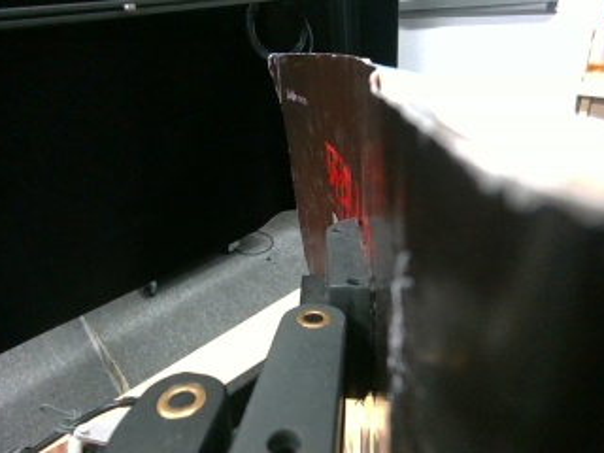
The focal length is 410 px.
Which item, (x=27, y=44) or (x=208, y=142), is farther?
(x=208, y=142)

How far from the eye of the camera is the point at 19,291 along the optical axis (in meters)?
1.339

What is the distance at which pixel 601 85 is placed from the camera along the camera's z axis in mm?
1149

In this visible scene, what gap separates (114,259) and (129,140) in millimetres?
431

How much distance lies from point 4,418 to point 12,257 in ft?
1.659

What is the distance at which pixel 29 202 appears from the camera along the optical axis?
1.243 meters

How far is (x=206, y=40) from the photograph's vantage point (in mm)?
1346

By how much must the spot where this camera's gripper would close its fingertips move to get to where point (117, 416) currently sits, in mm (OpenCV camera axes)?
(-165, 147, 230)

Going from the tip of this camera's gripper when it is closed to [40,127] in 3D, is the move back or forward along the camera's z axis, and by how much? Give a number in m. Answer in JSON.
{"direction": "forward", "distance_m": 1.067}

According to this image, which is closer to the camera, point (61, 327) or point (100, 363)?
point (100, 363)

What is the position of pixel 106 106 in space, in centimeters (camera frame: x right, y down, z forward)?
(-57.7, -35.6, 125.6)

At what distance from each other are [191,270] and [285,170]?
2.030ft

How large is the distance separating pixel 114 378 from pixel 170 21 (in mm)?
1149

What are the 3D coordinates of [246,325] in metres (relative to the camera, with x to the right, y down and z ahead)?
(-0.082, 0.149, 0.623)

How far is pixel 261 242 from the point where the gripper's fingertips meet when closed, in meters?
1.908

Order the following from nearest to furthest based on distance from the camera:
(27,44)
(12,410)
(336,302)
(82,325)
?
(336,302), (27,44), (12,410), (82,325)

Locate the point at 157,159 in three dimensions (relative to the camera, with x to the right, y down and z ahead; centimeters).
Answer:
(-48.5, -22.7, 142.4)

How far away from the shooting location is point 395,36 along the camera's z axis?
53.28 inches

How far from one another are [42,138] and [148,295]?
0.785m

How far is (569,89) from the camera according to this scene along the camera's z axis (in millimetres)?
1214

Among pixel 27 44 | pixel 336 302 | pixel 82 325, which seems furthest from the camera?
pixel 82 325

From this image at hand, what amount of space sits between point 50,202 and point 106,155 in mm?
213

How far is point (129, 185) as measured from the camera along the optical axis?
140.2cm

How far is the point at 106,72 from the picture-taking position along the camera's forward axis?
1.216 meters

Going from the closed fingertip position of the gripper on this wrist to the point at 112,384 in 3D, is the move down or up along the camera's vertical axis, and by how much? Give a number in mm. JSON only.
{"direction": "down", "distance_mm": 507}

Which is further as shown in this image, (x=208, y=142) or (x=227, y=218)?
(x=227, y=218)

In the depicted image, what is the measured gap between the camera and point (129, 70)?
4.101ft
